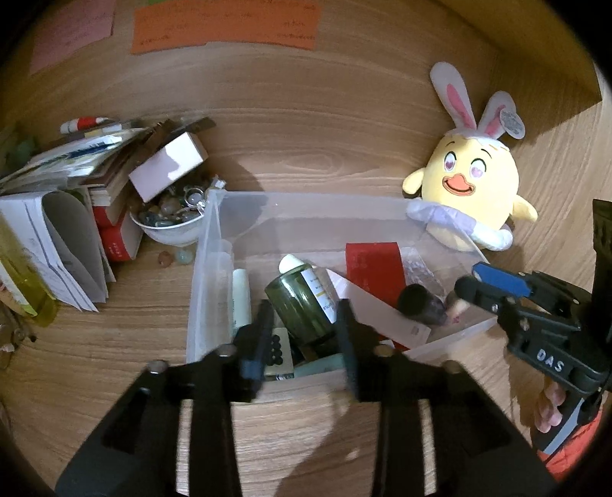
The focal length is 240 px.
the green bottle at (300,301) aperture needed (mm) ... 37
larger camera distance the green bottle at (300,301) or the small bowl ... small bowl
